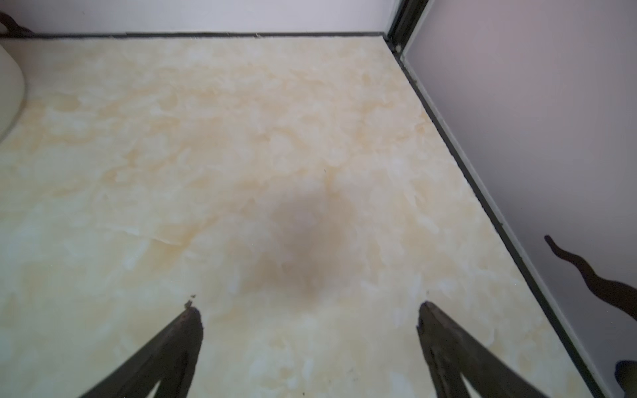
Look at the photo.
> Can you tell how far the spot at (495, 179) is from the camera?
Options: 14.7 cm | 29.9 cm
29.9 cm
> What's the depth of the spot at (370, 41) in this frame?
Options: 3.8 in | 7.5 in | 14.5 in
14.5 in
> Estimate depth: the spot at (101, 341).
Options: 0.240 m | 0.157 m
0.157 m
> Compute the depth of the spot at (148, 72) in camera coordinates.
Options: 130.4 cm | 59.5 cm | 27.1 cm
27.1 cm
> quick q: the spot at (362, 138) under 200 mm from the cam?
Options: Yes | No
No
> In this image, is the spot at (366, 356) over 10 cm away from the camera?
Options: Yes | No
Yes
